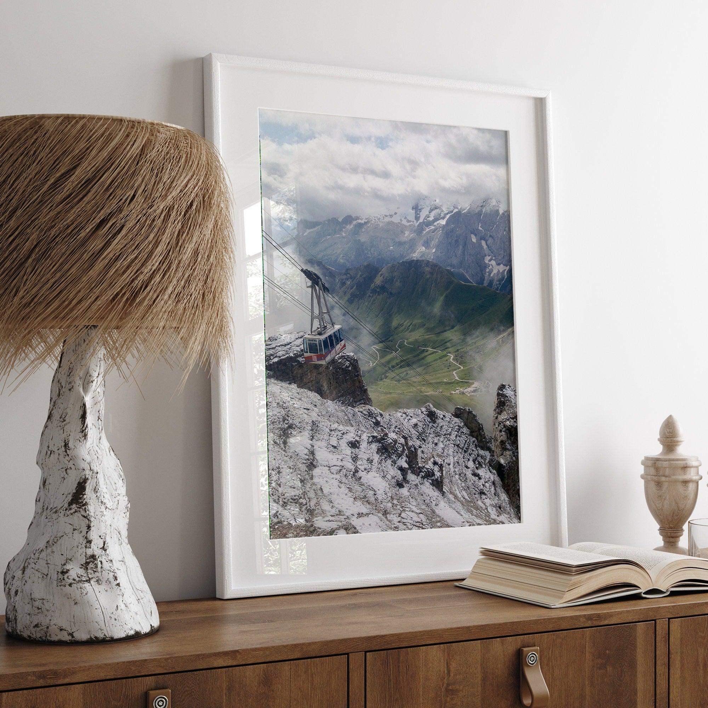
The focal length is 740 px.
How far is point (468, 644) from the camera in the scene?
1070 mm

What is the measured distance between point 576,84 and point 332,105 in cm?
59

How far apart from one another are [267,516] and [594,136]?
1.08 metres

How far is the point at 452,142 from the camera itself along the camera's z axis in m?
1.52

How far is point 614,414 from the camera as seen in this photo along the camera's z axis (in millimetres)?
1636

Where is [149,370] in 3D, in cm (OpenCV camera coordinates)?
(-36, 3, 130)

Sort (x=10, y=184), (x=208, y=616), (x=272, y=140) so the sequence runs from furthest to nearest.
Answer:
(x=272, y=140), (x=208, y=616), (x=10, y=184)

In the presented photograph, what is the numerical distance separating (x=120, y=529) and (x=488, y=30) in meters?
1.23

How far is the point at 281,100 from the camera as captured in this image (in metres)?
1.38

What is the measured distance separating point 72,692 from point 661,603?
2.93ft

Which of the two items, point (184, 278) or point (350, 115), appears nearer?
point (184, 278)

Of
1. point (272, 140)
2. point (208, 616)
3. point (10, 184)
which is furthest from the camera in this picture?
point (272, 140)

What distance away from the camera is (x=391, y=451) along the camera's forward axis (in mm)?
1434

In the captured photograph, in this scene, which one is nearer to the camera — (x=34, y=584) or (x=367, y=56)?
(x=34, y=584)

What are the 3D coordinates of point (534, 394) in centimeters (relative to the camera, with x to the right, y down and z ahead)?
(38, 8, 154)

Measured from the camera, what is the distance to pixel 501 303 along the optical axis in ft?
5.03

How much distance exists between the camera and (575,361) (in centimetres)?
161

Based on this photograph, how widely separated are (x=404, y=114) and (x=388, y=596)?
3.02 ft

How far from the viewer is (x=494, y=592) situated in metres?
1.28

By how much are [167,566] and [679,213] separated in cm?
135

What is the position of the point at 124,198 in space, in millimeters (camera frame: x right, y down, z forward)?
(-287, -195, 929)

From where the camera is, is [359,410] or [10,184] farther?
[359,410]

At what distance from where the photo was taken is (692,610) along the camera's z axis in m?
1.21
